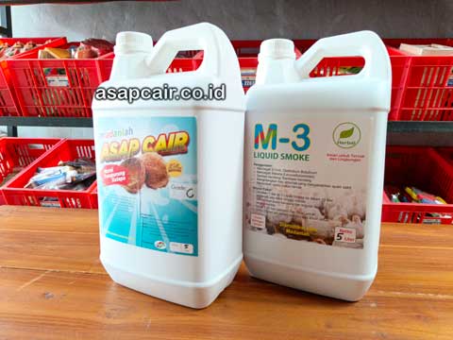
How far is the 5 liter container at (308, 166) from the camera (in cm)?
41.8
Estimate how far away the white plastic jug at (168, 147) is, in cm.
39.7
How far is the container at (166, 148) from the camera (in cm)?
39.7
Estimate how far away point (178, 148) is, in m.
0.33
